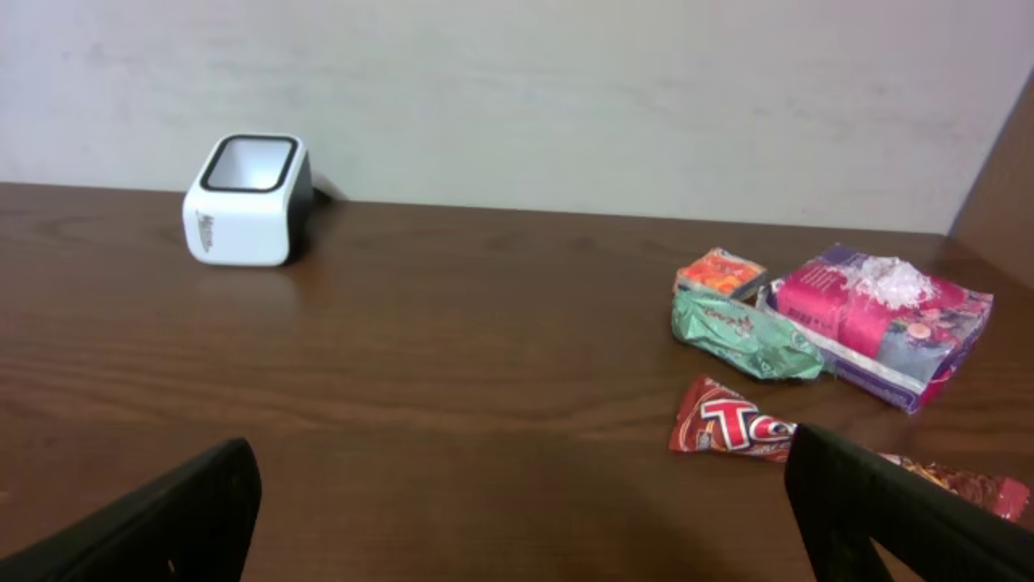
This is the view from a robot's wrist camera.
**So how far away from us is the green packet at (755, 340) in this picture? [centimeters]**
approximately 38.0 cm

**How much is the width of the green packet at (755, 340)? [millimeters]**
approximately 45 mm

